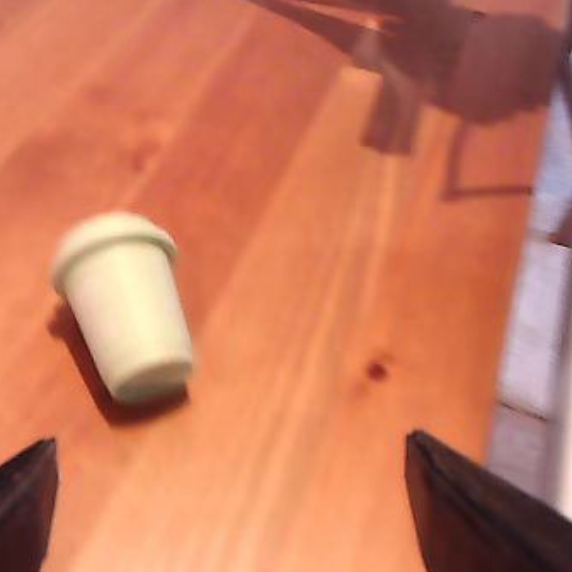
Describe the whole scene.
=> A reddish-orange wooden surface with visible grain and a dark knot fills most of the view, and a pale cream, tapered object with a rim lies on its left side. Dark gripper fingers reach in from the two bottom corners. Shadows fall across the wood at the top right, and a paler area is visible beyond the edge on the right.
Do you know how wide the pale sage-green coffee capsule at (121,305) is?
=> 0.029 m.
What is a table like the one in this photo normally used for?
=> Putting things on
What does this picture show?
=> A small, pale, cup-shaped object with a rimmed end lies on a wooden surface, with dark gripper tips at the bottom corners.
